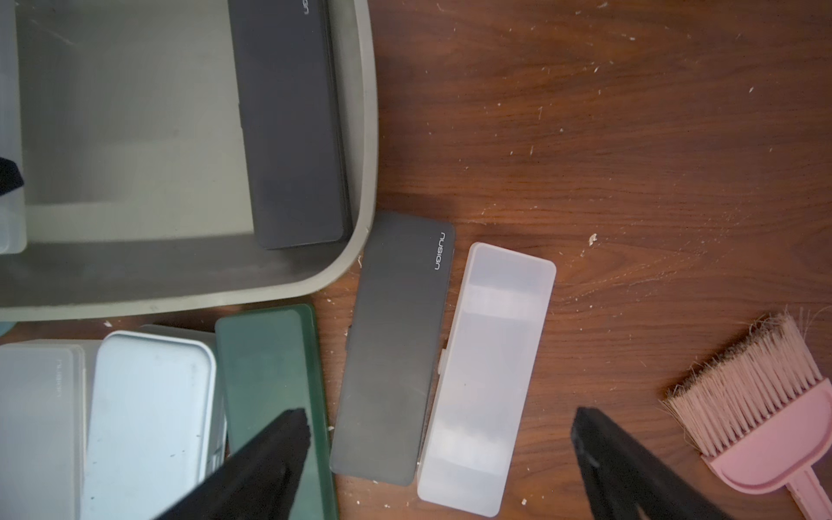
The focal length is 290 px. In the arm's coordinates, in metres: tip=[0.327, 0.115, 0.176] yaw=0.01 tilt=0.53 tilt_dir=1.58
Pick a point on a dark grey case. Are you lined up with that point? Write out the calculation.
Dark grey case: pixel (396, 352)
Where the gripper would land: (427, 341)
Error right in the picture: about -0.024 m
Error up in the picture: about -0.008 m
Picture right, in the arm's axes = (cos(yaw), sin(yaw)) = (cos(0.01), sin(0.01)) = (1.000, 0.010)
Picture up, in the arm's axes = (-sin(yaw), cos(yaw)) = (-0.010, 1.000)
Move = error right * picture right + error up * picture up = -0.024 * (1.000, 0.010) + (-0.008) * (-0.010, 1.000) = (-0.024, -0.008) m
Goal = tip + move = (0.327, 0.115) + (-0.024, -0.008) = (0.303, 0.107) m
Length of the move = sqrt((-0.024)^2 + (-0.008)^2) = 0.025 m
Lined up (within 0.02 m)? 0.025 >= 0.02, so no
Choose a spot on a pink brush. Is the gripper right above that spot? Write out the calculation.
Pink brush: pixel (756, 405)
Where the gripper would land: (427, 341)
Error right in the picture: about 0.280 m
Error up in the picture: about -0.052 m
Picture right, in the arm's axes = (cos(yaw), sin(yaw)) = (cos(0.01), sin(0.01)) = (1.000, 0.010)
Picture up, in the arm's axes = (-sin(yaw), cos(yaw)) = (-0.010, 1.000)
Move = error right * picture right + error up * picture up = 0.280 * (1.000, 0.010) + (-0.052) * (-0.010, 1.000) = (0.281, -0.049) m
Goal = tip + move = (0.327, 0.115) + (0.281, -0.049) = (0.608, 0.066) m
Length of the move = sqrt(0.281^2 + (-0.049)^2) = 0.285 m
Lined up (within 0.02 m)? 0.285 >= 0.02, so no
